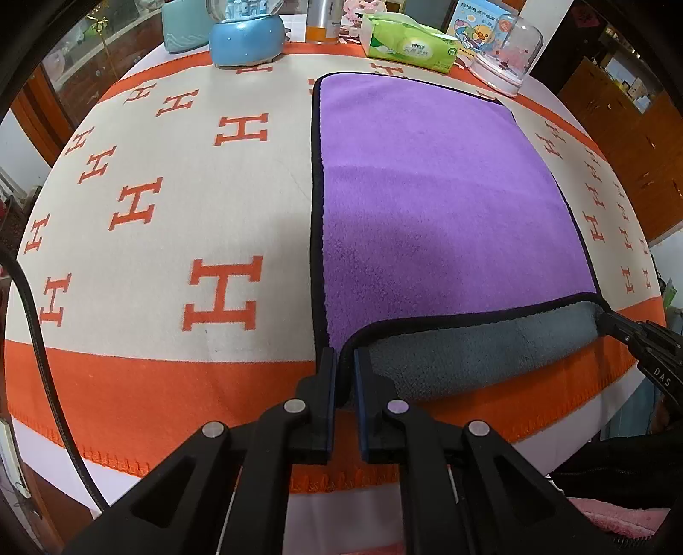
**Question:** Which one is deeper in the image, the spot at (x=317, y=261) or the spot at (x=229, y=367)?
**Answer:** I think the spot at (x=317, y=261).

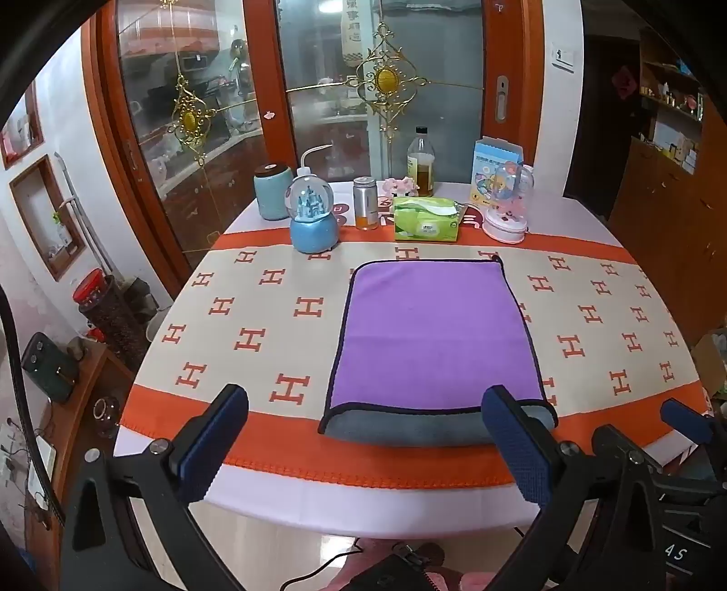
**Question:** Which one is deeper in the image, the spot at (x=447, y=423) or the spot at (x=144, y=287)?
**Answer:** I think the spot at (x=144, y=287).

